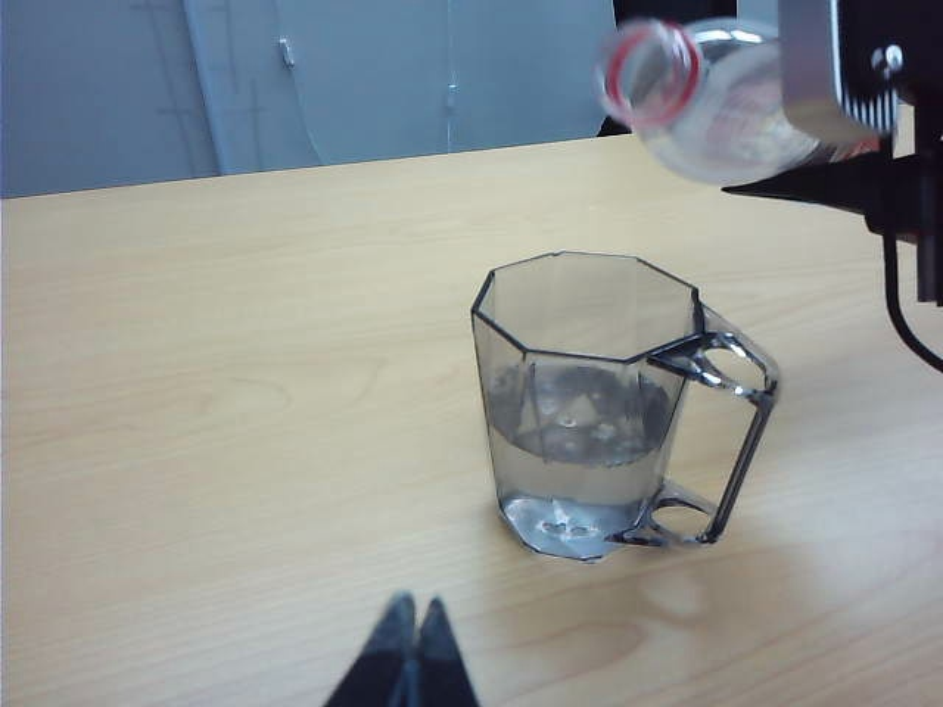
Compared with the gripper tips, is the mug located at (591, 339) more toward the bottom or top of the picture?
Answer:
Top.
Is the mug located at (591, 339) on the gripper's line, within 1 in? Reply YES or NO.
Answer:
NO.
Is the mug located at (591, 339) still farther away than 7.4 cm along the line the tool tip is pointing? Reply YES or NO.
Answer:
YES.
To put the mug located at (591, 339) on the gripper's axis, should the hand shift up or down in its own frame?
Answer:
Down.
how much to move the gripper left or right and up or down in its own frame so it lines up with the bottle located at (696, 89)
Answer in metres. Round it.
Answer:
Right: 0.08 m, up: 0.05 m.
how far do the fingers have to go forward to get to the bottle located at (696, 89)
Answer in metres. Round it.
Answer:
About 0.17 m.
